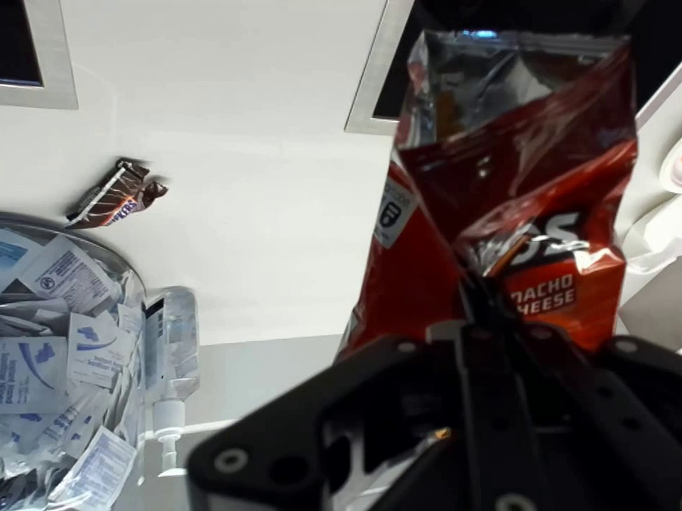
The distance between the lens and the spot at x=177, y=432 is 494 mm.
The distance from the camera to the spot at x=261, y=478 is 84 mm.
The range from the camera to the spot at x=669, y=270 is 738 mm.
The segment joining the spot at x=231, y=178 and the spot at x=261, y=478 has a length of 371 mm.
